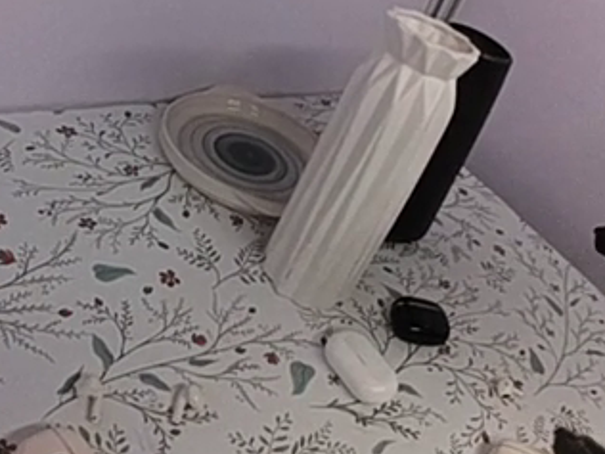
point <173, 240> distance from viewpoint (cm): 53.1
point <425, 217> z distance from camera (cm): 64.1
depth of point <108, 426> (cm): 38.0
